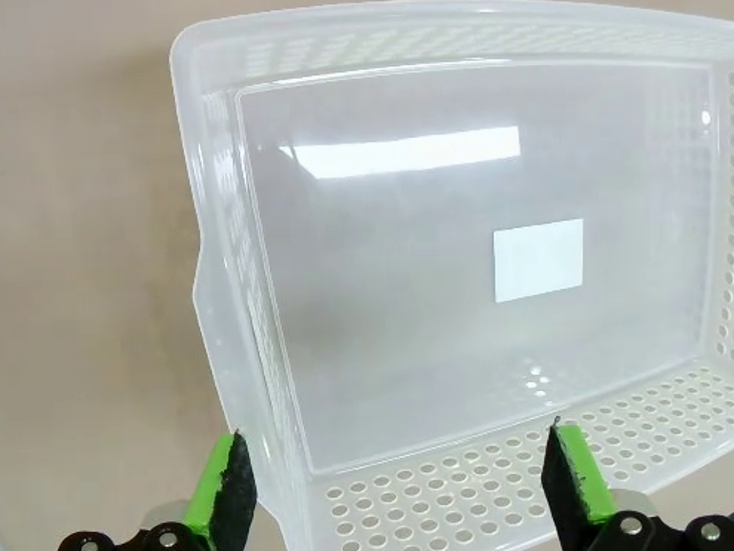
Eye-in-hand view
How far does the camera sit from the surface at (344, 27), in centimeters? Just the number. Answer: 13.7
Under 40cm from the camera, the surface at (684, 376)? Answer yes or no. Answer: Yes.
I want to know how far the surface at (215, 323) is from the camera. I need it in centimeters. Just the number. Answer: 15.0
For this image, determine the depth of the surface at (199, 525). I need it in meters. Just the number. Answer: 0.096
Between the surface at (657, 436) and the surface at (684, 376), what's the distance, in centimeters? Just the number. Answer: 6.2
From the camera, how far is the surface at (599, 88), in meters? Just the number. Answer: 0.236
